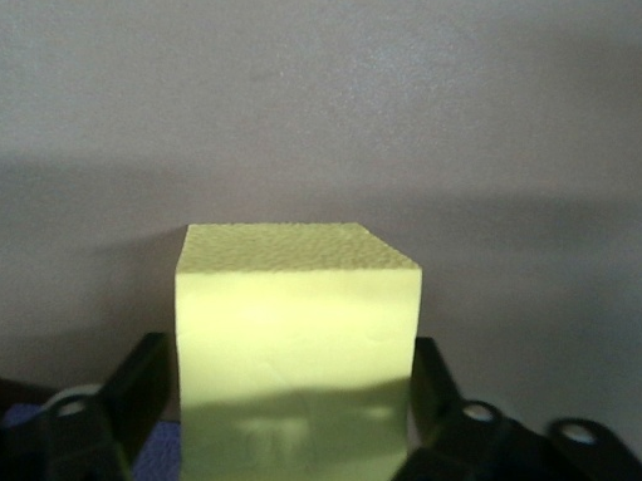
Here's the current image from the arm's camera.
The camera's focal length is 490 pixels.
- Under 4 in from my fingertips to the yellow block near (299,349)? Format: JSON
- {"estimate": true}
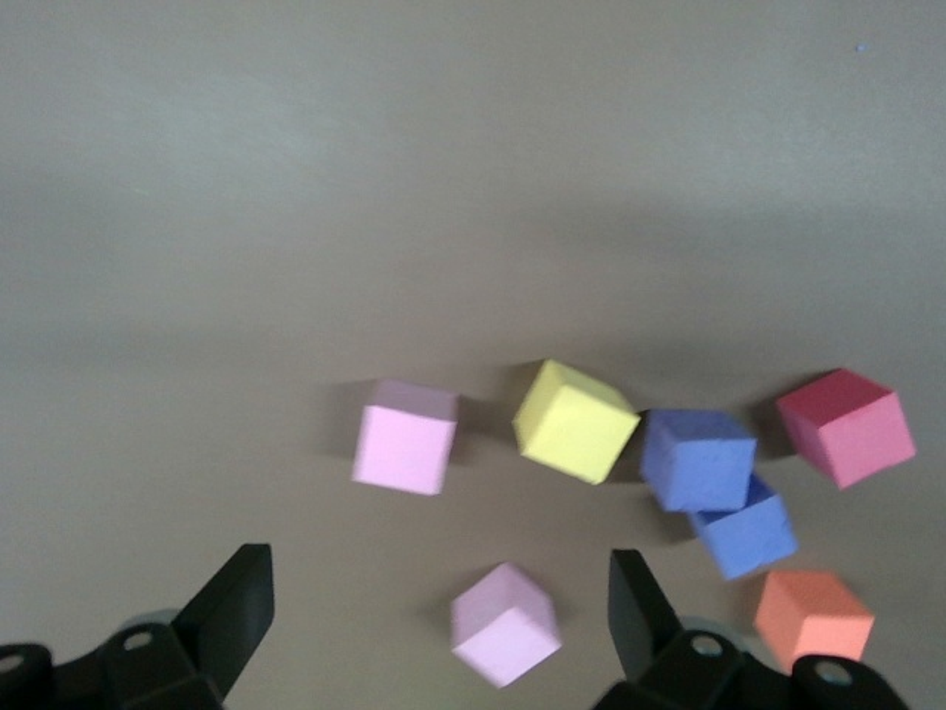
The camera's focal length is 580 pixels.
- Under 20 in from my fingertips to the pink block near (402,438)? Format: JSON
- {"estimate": true}
